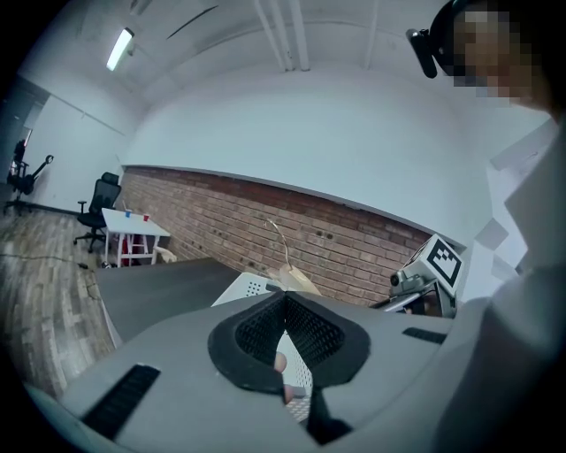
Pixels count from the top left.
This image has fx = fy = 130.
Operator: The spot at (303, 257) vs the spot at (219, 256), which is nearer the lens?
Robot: The spot at (303, 257)
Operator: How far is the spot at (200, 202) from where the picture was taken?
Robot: Roughly 1108 millimetres
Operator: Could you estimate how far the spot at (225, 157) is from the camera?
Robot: Roughly 938 millimetres
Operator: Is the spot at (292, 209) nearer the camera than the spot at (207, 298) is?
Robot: Nope
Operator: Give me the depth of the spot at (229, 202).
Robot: Roughly 1036 millimetres
